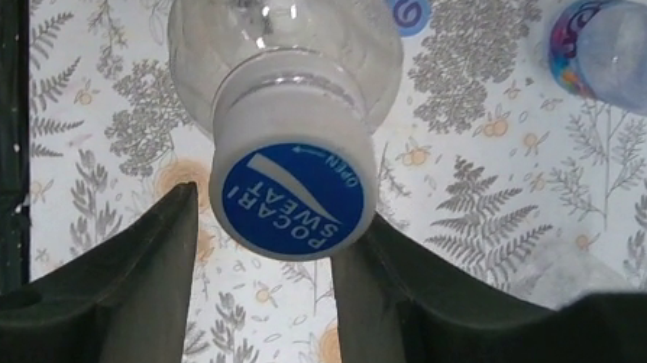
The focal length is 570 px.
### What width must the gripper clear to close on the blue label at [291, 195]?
That'd be about 2.4cm.

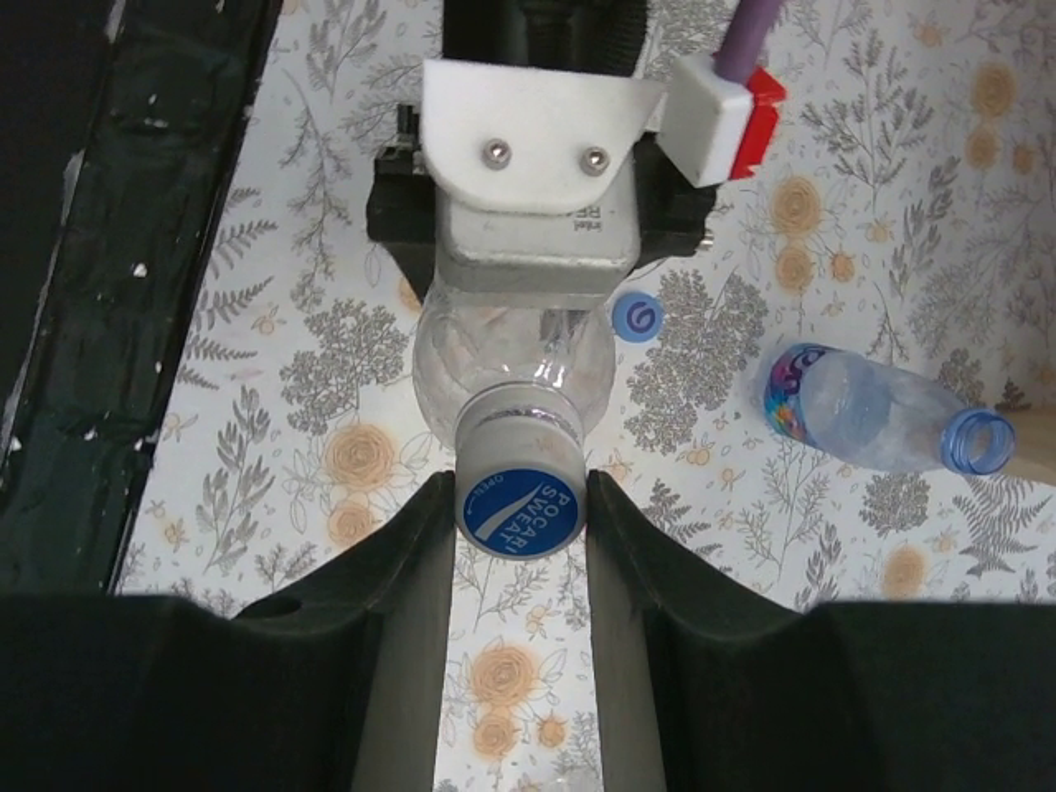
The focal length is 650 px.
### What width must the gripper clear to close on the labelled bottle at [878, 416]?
That'd be about 5.5cm.

